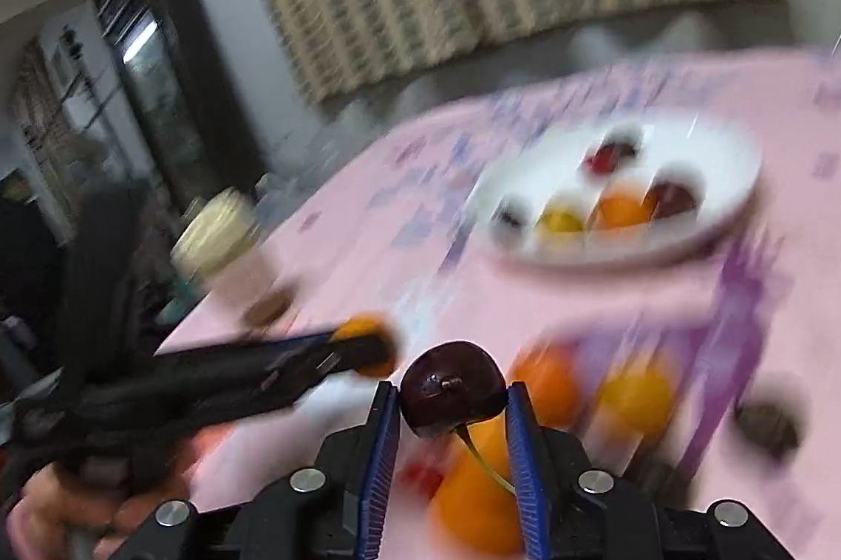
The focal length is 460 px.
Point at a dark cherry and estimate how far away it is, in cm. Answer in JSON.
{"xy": [451, 388], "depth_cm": 12.4}
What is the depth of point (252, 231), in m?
0.407
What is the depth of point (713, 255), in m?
0.273
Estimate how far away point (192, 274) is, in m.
0.384
